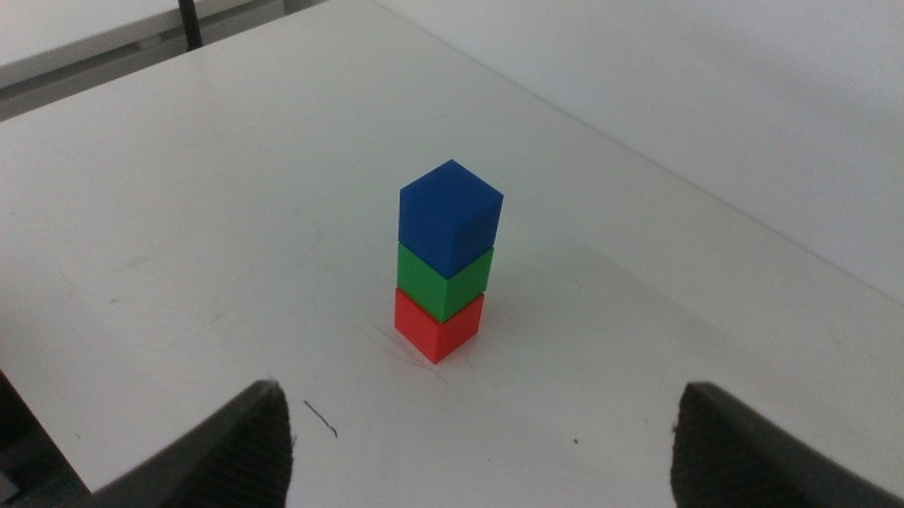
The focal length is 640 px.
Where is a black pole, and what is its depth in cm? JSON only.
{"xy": [192, 26], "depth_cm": 85.4}
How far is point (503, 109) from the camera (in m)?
0.759
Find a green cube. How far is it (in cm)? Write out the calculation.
Position in the image: (441, 294)
Endpoints: (397, 281), (486, 286)
Apparent size = √((486 − 397)² + (286 − 281)²) = 89 px
Real size ≈ 6.7 cm
Depth = focal length × real size / apparent size = 640 × 6.7 / 89 = 48.2 cm
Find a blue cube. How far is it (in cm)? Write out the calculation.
Position in the image: (449, 209)
Endpoints: (409, 184), (488, 248)
Apparent size = √((488 − 409)² + (248 − 184)²) = 102 px
Real size ≈ 7.2 cm
Depth = focal length × real size / apparent size = 640 × 7.2 / 102 = 45.2 cm
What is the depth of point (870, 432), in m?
0.501
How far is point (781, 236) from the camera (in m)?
0.651
